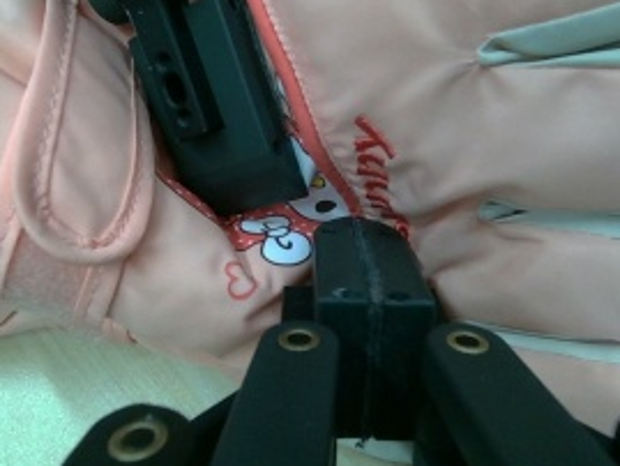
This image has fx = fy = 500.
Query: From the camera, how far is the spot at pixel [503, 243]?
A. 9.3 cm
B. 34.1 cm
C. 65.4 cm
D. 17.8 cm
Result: A
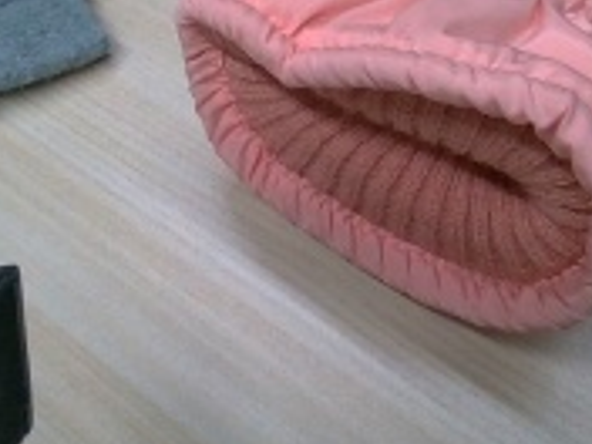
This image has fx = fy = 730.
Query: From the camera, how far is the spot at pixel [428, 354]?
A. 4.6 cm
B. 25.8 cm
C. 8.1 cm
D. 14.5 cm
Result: D
